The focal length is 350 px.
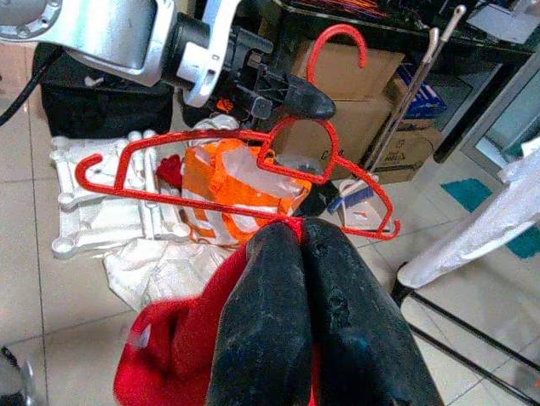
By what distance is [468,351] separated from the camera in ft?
3.35

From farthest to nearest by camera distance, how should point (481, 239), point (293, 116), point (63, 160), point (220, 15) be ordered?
point (63, 160) → point (481, 239) → point (293, 116) → point (220, 15)

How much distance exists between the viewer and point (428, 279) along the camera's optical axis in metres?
0.99

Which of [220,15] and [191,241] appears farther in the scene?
[191,241]

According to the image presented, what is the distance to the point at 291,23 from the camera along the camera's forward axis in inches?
37.30

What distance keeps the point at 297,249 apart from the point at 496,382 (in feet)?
3.92

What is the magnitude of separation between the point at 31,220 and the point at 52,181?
0.17 m

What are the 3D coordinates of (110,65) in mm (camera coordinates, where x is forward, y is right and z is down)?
(223, -105, -91)

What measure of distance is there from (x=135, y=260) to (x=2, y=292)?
1.012 ft

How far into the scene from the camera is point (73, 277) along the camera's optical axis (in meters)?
0.90

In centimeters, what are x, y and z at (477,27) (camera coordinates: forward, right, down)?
(138.6, 84.7, -71.6)

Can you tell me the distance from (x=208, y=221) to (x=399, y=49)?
2.896 feet

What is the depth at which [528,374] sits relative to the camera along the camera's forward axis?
1.01 metres

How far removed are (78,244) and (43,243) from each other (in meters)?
0.10

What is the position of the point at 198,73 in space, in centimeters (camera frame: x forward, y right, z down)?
(24.1, -5.1, -9.1)

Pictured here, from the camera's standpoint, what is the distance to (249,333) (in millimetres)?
57

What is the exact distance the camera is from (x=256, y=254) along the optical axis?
0.07 meters

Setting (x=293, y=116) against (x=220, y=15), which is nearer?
(x=220, y=15)

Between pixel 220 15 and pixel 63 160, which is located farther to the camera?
pixel 63 160

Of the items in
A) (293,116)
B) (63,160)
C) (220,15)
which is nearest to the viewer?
(220,15)

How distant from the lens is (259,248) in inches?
3.04

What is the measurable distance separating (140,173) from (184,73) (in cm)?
96.5

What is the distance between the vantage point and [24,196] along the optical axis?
1042 mm
